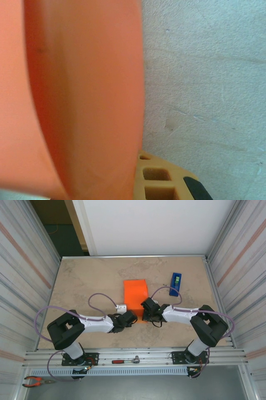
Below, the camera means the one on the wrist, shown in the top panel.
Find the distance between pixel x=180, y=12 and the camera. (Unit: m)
0.08m
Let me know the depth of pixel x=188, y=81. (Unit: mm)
87mm
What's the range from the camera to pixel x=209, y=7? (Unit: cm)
8cm
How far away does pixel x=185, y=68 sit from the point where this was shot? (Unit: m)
0.09m
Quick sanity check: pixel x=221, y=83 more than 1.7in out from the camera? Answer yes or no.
yes
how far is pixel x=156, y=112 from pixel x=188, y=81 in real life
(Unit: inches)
1in
